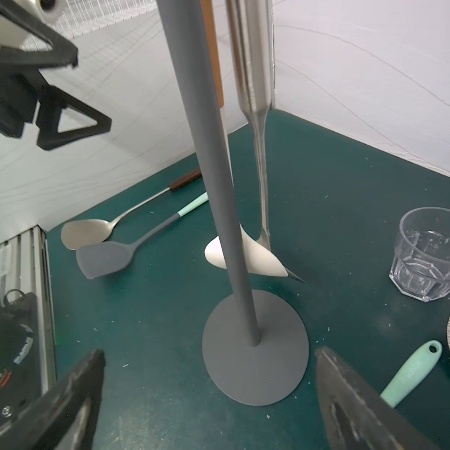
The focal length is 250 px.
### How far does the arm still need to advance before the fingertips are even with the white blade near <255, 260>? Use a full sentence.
In the pointing direction, the distance still to close between the jaws and the white blade near <255, 260> is 145 mm.

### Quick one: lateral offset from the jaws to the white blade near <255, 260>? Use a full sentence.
Taken left-right from the claw, the white blade near <255, 260> is located 47 mm right.

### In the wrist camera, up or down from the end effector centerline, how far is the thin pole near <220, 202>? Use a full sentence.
Viewed through the wrist-mounted camera, the thin pole near <220, 202> is displaced vertically from the gripper's boresight by 18 mm up.

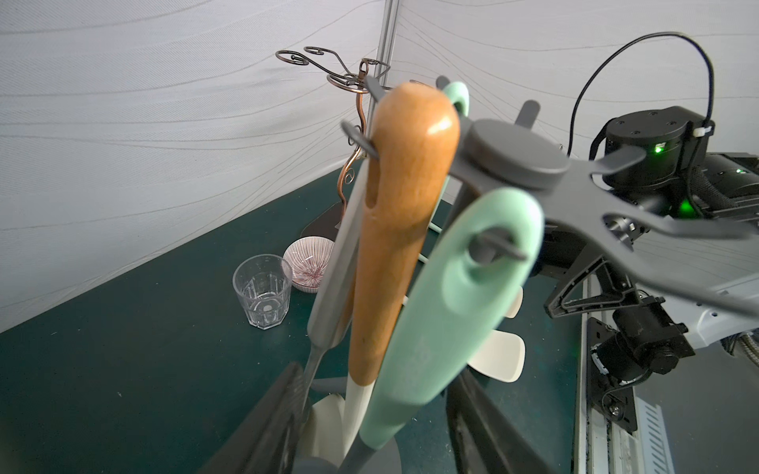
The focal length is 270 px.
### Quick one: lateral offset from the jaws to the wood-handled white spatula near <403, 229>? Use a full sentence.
Taken left-right from the claw, the wood-handled white spatula near <403, 229> is located 7 mm right.

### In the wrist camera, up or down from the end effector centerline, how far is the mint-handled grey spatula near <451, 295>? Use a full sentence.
Viewed through the wrist-mounted camera, the mint-handled grey spatula near <451, 295> is displaced vertically from the gripper's boresight by 53 mm up.

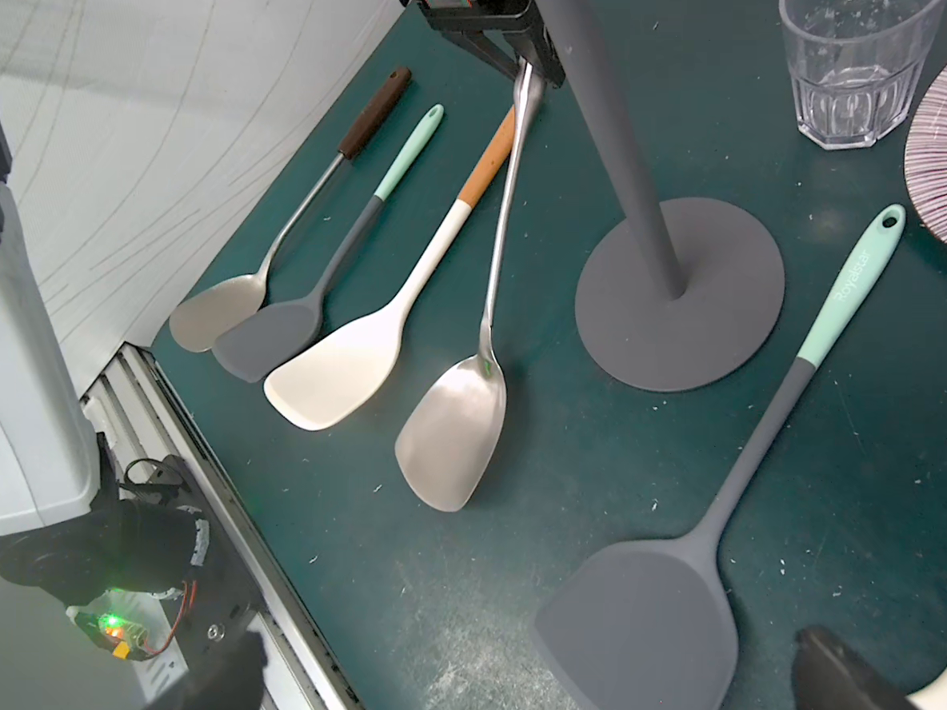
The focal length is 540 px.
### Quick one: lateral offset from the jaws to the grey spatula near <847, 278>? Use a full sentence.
Taken left-right from the claw, the grey spatula near <847, 278> is located 190 mm right.

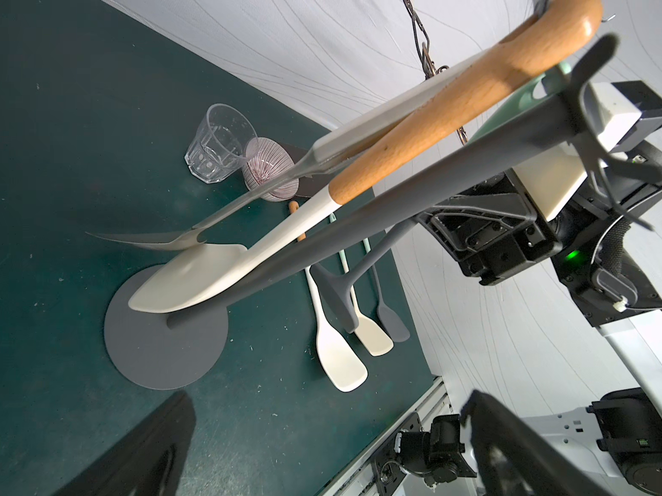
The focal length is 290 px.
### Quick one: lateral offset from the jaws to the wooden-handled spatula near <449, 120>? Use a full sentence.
Taken left-right from the claw, the wooden-handled spatula near <449, 120> is located 51 mm right.

